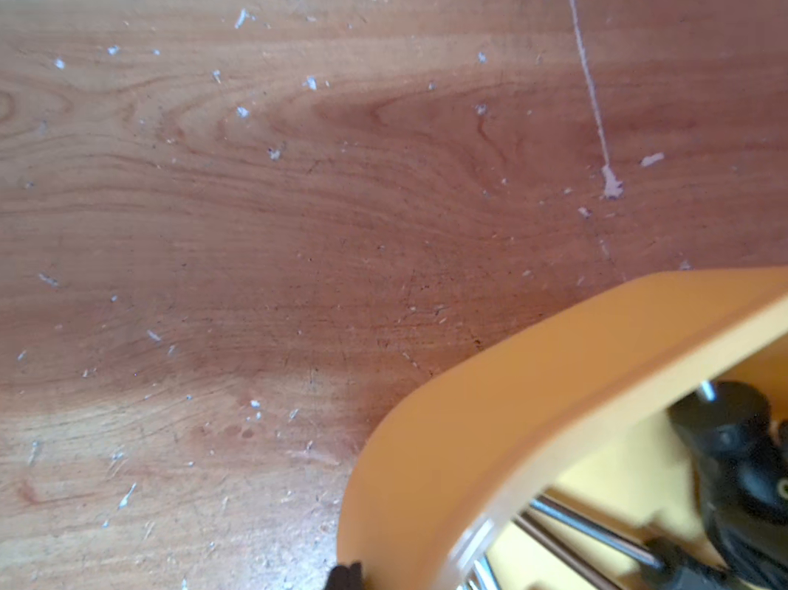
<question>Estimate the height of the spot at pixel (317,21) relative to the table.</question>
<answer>0.0 cm</answer>
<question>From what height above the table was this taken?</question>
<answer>18.2 cm</answer>
